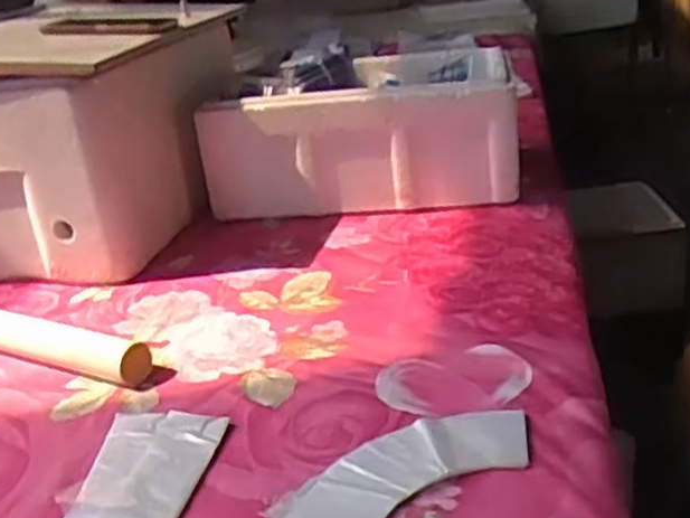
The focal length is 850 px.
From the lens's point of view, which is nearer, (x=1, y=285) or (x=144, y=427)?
(x=144, y=427)

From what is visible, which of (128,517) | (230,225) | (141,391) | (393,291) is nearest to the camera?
(128,517)

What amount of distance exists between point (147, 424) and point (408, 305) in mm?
276

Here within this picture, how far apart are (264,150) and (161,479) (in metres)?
0.502

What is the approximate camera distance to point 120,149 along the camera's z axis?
906 mm

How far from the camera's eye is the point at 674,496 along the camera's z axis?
32.27 inches

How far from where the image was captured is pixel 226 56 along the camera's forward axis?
1.129 meters

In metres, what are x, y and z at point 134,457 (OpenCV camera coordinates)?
(-0.158, 0.149, 0.640)

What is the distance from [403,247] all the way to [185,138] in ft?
0.972

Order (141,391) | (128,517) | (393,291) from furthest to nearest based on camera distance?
(393,291) > (141,391) > (128,517)

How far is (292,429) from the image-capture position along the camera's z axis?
654 millimetres

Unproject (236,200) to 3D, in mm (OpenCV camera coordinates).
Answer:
(-133, -72, 1046)

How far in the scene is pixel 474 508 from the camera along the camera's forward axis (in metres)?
0.555

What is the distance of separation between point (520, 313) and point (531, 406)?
142 millimetres

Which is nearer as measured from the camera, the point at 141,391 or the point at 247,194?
the point at 141,391

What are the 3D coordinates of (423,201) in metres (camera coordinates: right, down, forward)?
(0.095, -0.069, 1.021)

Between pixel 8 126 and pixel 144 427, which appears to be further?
pixel 8 126

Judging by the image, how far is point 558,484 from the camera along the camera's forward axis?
563 millimetres

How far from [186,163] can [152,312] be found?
230mm

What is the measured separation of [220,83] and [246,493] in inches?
23.41

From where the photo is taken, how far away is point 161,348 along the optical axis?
0.791m

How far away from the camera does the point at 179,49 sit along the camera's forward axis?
991 millimetres

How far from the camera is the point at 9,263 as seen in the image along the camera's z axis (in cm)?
95.0
